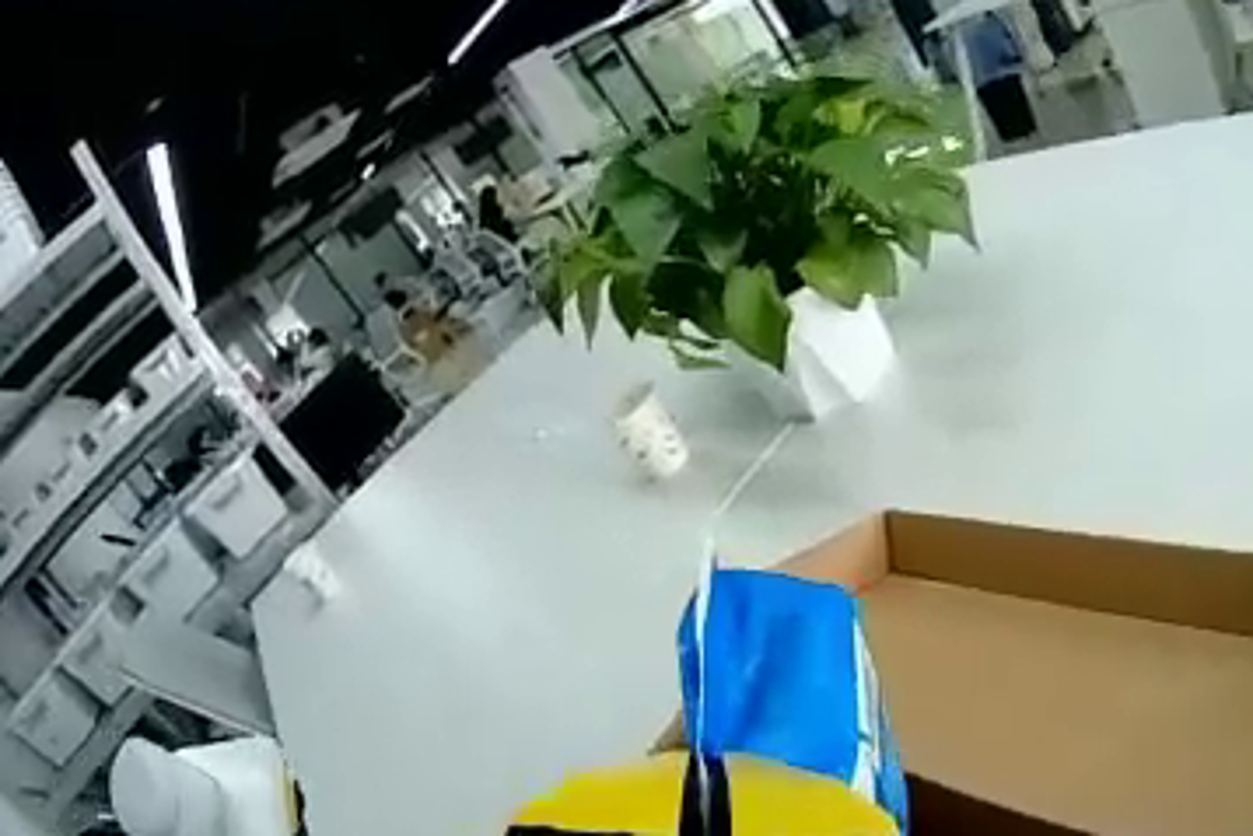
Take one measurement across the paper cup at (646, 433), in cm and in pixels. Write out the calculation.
Actual span: about 9.1 cm
Opposite edges: (626, 399), (671, 474)
Apparent span = sqrt((671 - 626)^2 + (474 - 399)^2) = 87 px
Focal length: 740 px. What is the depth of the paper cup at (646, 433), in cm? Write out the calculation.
Depth = focal length * actual span / apparent span = 740 * 9.1 / 87 = 77.4 cm
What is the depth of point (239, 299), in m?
5.255
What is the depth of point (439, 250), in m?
5.838
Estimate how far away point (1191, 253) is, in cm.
54.5
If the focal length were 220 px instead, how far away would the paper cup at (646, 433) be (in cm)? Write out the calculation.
Depth = focal length * actual span / apparent span = 220 * 9.1 / 87 = 23.0 cm
